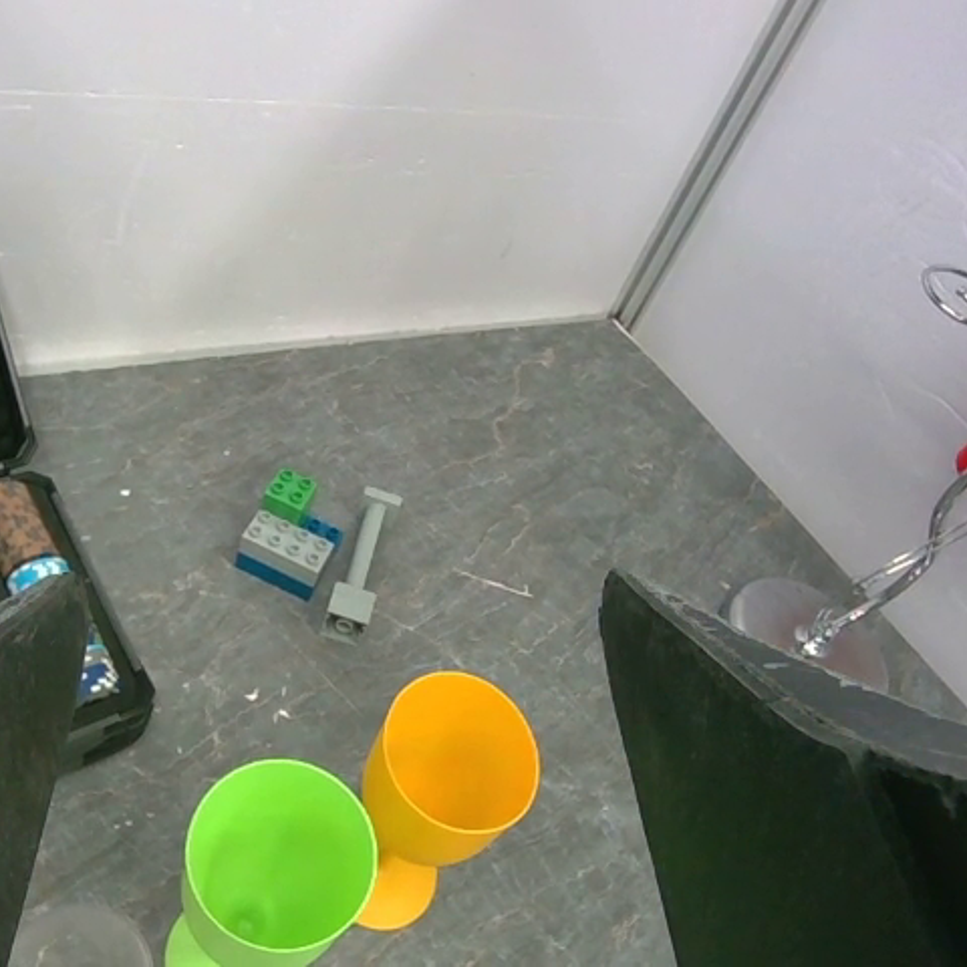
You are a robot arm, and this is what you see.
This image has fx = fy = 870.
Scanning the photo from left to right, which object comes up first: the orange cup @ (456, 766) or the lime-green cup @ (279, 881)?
the lime-green cup

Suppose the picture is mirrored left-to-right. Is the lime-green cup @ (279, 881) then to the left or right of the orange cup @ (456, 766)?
right

